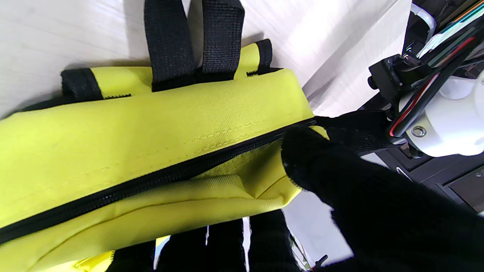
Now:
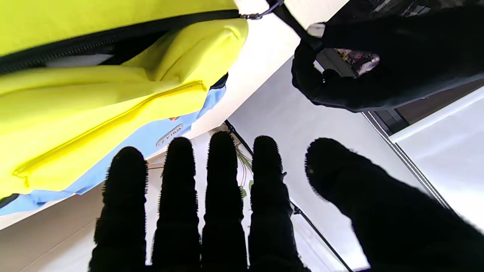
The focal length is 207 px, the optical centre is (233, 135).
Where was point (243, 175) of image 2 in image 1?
hidden
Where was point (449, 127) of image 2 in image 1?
out of view
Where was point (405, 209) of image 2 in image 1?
on the gripper
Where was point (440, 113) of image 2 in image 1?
out of view
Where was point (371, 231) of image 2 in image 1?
on the gripper
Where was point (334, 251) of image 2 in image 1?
out of view
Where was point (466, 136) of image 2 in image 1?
out of view
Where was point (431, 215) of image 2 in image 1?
on the gripper
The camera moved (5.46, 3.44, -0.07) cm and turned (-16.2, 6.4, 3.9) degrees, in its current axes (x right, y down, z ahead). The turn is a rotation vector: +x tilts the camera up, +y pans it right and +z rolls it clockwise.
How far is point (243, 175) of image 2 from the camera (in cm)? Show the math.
Same point in image 1: hidden, so can't triangulate
Estimated depth ≈ 97.6 cm
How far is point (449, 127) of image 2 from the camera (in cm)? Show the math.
Same point in image 1: out of view, so can't triangulate
Estimated depth ≈ 77.8 cm
